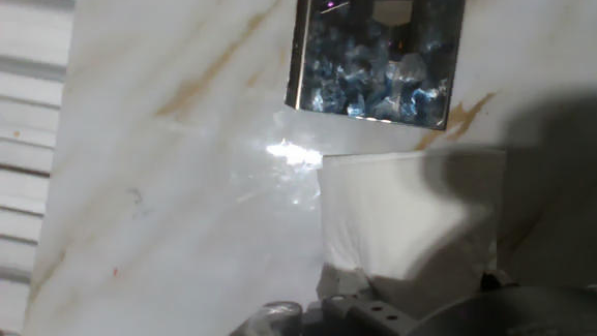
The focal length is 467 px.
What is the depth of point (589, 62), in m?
0.29
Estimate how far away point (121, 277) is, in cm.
30.5
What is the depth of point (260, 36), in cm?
29.8
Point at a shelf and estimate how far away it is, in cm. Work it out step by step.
Location: (374, 56)
Endpoints: (294, 37), (455, 59)
Size in pixels = √((455 - 294)² + (59 - 37)²) = 162 px
Actual size ≈ 10.1 cm
Depth = focal length × actual size / size in pixels = 467 × 10.1 / 162 = 29.1 cm
